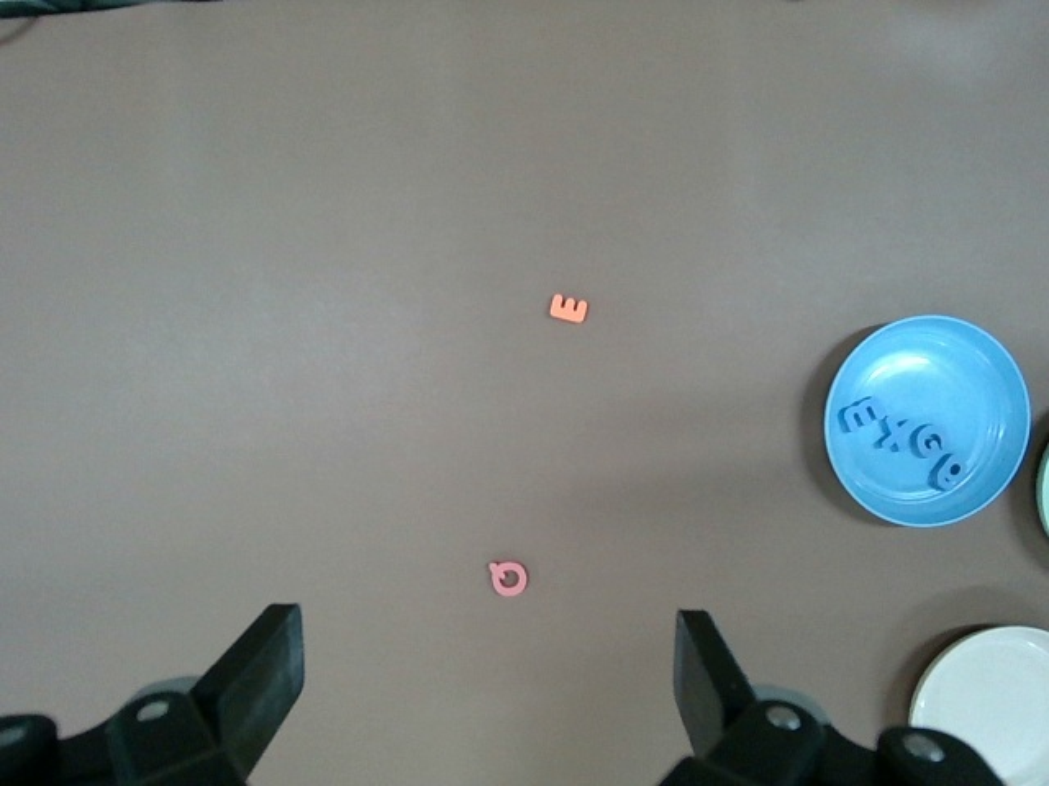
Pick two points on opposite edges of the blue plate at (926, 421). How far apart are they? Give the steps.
True span ≈ 19.8 cm
Edges: (927, 316), (927, 526)
Span in the image = 526 - 316 = 210 px
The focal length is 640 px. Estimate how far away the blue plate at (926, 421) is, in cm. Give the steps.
Depth = focal length × true span / span in the image = 640 × 19.8 / 210 = 60.3 cm
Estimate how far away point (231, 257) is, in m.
0.58
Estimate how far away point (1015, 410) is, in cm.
59.4
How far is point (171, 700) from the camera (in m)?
0.11
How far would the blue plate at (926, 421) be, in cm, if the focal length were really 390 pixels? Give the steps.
Depth = focal length × true span / span in the image = 390 × 19.8 / 210 = 36.8 cm
